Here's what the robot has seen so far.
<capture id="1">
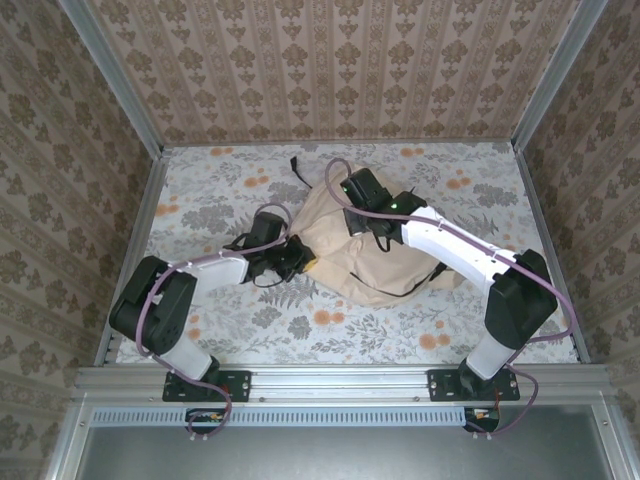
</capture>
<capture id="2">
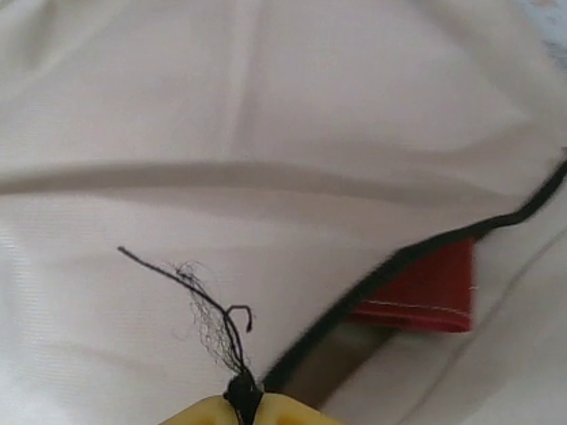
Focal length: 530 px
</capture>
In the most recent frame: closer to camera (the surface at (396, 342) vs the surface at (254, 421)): surface at (254, 421)
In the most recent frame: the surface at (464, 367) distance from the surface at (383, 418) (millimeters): 49
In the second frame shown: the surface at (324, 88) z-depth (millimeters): 258
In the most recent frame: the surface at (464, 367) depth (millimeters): 251
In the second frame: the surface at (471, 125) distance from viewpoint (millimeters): 277
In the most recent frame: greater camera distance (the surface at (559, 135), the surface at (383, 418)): surface at (559, 135)
